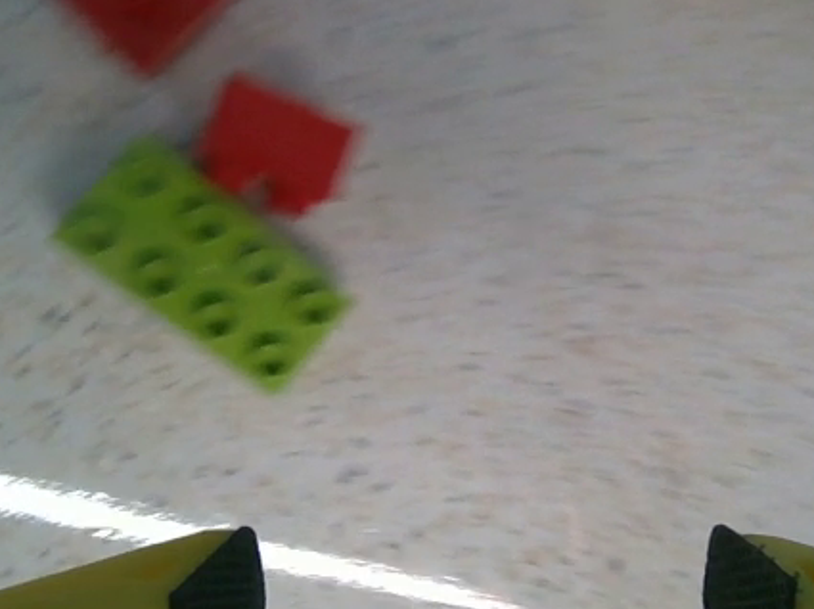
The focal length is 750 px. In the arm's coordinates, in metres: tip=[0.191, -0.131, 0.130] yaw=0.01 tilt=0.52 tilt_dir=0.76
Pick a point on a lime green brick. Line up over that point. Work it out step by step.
Lime green brick: pixel (203, 267)
Where the gripper would land: (315, 371)
Error right in the picture ≈ -0.029 m
Error up in the picture ≈ 0.031 m
Picture right, in the arm's axes = (cos(yaw), sin(yaw)) = (cos(0.01), sin(0.01)) = (1.000, 0.010)
Picture up, in the arm's axes = (-sin(yaw), cos(yaw)) = (-0.010, 1.000)
Move = error right × picture right + error up × picture up = -0.029 × (1.000, 0.010) + 0.031 × (-0.010, 1.000) = (-0.029, 0.031) m
Target = tip + move = (0.191, -0.131) + (-0.029, 0.031) = (0.162, -0.100) m
Distance to move = √((-0.029)² + 0.031²) = 0.042 m
Lined up before the move (within 0.02 m)? 0.042 ≥ 0.02, so no
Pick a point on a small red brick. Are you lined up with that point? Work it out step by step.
Small red brick: pixel (274, 142)
Where the gripper would land: (315, 371)
Error right in the picture ≈ -0.012 m
Error up in the picture ≈ 0.060 m
Picture right, in the arm's axes = (cos(yaw), sin(yaw)) = (cos(0.01), sin(0.01)) = (1.000, 0.010)
Picture up, in the arm's axes = (-sin(yaw), cos(yaw)) = (-0.010, 1.000)
Move = error right × picture right + error up × picture up = -0.012 × (1.000, 0.010) + 0.060 × (-0.010, 1.000) = (-0.013, 0.060) m
Target = tip + move = (0.191, -0.131) + (-0.013, 0.060) = (0.178, -0.071) m
Distance to move = √((-0.013)² + 0.060²) = 0.061 m
Lined up (within 0.02 m)? 0.061 ≥ 0.02, so no
